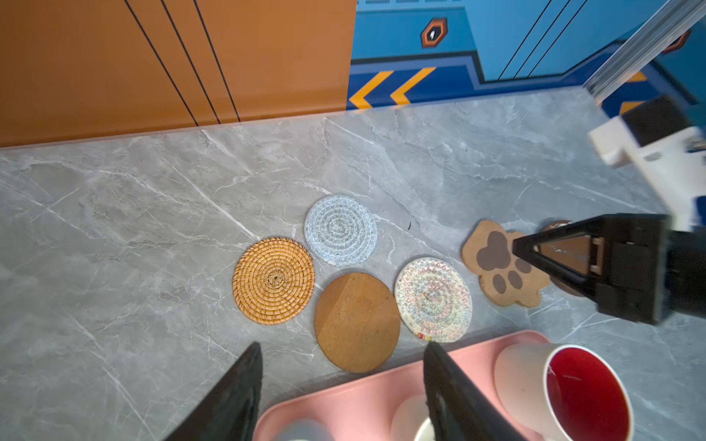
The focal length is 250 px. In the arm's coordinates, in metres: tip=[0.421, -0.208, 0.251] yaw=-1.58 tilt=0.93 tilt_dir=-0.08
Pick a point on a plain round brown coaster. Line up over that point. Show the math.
Plain round brown coaster: at (356, 319)
Spot straight below the gripper: (324, 352)
Gap right in the image ≈ 0.040 m
Gap up in the image ≈ 0.034 m
Image right, in the arm's axes = (cos(yaw), sin(yaw)) = (cos(-1.58), sin(-1.58)) = (-0.009, -1.000)
Image up, in the arm's axes = (-sin(yaw), cos(yaw)) = (1.000, -0.009)
Move = gap right × image right + gap up × image up = 0.040 × (-0.009, -1.000) + 0.034 × (1.000, -0.009) = (0.034, -0.040) m
Goal = tip + move = (0.421, -0.208) + (0.034, -0.040) = (0.455, -0.248) m
Distance to move = √(0.034² + (-0.040)²) = 0.052 m
Already lined up (within 0.02 m)? 0.052 ≥ 0.02, so no
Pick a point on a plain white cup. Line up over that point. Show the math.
Plain white cup: at (413, 427)
Spot straight below the gripper: (324, 352)
Gap right in the image ≈ 0.071 m
Gap up in the image ≈ -0.051 m
Image right, in the arm's axes = (cos(yaw), sin(yaw)) = (cos(-1.58), sin(-1.58)) = (-0.009, -1.000)
Image up, in the arm's axes = (-sin(yaw), cos(yaw)) = (1.000, -0.009)
Move = gap right × image right + gap up × image up = 0.071 × (-0.009, -1.000) + (-0.051) × (1.000, -0.009) = (-0.052, -0.071) m
Goal = tip + move = (0.421, -0.208) + (-0.052, -0.071) = (0.369, -0.279) m
Distance to move = √((-0.052)² + (-0.071)²) = 0.088 m
Already lined up (within 0.02 m)? 0.088 ≥ 0.02, so no
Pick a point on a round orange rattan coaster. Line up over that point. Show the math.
Round orange rattan coaster: at (273, 278)
Spot straight below the gripper: (324, 352)
Gap right in the image ≈ -0.070 m
Gap up in the image ≈ 0.083 m
Image right, in the arm's axes = (cos(yaw), sin(yaw)) = (cos(-1.58), sin(-1.58)) = (-0.009, -1.000)
Image up, in the arm's axes = (-sin(yaw), cos(yaw)) = (1.000, -0.009)
Move = gap right × image right + gap up × image up = -0.070 × (-0.009, -1.000) + 0.083 × (1.000, -0.009) = (0.084, 0.069) m
Goal = tip + move = (0.421, -0.208) + (0.084, 0.069) = (0.505, -0.139) m
Distance to move = √(0.084² + 0.069²) = 0.109 m
Already lined up (within 0.02 m)? 0.109 ≥ 0.02, so no
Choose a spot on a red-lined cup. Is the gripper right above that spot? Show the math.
Red-lined cup: at (562, 392)
Spot straight below the gripper: (324, 352)
Gap right in the image ≈ 0.276 m
Gap up in the image ≈ -0.041 m
Image right, in the arm's axes = (cos(yaw), sin(yaw)) = (cos(-1.58), sin(-1.58)) = (-0.009, -1.000)
Image up, in the arm's axes = (-sin(yaw), cos(yaw)) = (1.000, -0.009)
Move = gap right × image right + gap up × image up = 0.276 × (-0.009, -1.000) + (-0.041) × (1.000, -0.009) = (-0.043, -0.276) m
Goal = tip + move = (0.421, -0.208) + (-0.043, -0.276) = (0.378, -0.484) m
Distance to move = √((-0.043)² + (-0.276)²) = 0.279 m
Lined up (within 0.02 m)? 0.279 ≥ 0.02, so no
